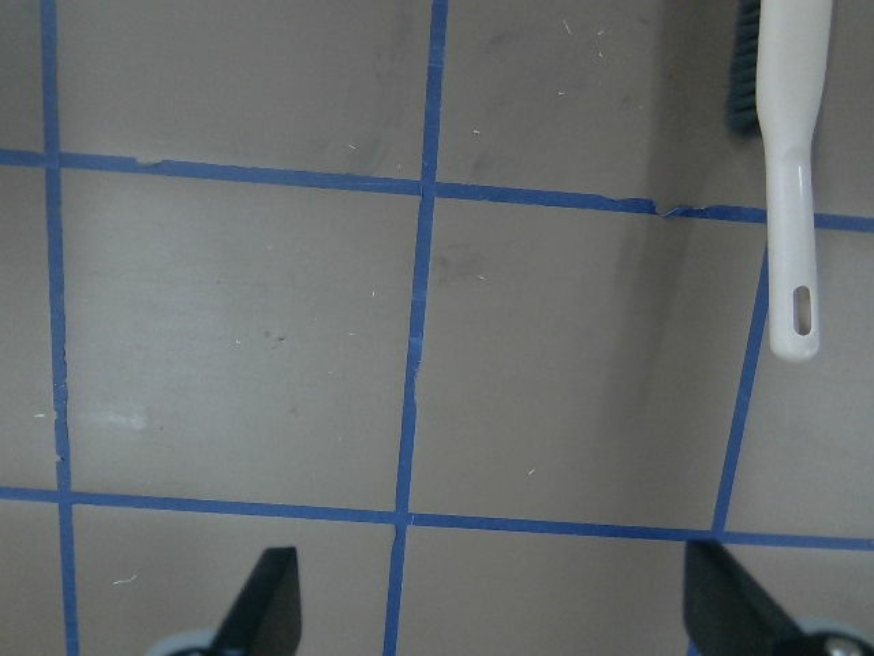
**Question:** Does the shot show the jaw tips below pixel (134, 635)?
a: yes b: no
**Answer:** b

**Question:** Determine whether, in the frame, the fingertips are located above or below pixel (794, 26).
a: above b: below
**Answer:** b

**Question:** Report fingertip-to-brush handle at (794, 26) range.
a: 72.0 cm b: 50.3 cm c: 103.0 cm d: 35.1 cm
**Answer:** d

